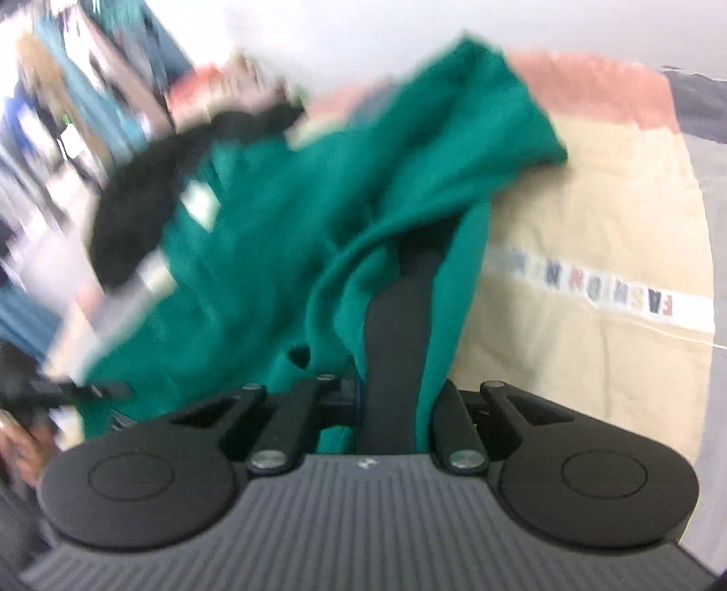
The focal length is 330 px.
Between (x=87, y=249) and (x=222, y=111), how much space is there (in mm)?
524

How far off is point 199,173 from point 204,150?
0.174 metres

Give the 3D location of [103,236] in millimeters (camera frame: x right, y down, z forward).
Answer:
(-588, -109, 565)

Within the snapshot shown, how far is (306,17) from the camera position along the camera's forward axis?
1.296 m

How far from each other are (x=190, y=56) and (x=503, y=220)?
2.439m

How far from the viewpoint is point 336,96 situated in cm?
64.3

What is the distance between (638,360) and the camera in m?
0.172

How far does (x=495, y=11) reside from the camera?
0.991m

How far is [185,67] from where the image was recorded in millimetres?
1620

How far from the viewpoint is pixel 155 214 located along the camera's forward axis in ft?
1.971

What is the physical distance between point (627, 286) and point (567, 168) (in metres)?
0.127

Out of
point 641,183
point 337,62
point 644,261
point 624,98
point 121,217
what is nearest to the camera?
point 644,261

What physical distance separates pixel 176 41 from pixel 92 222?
1863 millimetres

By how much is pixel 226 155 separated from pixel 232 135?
233 mm

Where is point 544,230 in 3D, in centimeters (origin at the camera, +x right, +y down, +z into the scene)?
(13.6, -4.3, 23.7)

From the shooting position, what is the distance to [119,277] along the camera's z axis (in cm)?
58.8

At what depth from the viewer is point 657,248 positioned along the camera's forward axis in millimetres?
186

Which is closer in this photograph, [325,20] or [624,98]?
[624,98]

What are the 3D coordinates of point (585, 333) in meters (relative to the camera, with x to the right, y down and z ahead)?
(0.148, 0.033, 0.198)

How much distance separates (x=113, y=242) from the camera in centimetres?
57.4

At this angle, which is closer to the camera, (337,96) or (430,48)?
(337,96)

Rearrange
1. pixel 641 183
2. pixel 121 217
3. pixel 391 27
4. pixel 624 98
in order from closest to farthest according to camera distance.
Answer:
pixel 641 183
pixel 624 98
pixel 121 217
pixel 391 27

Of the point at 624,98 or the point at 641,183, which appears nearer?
the point at 641,183
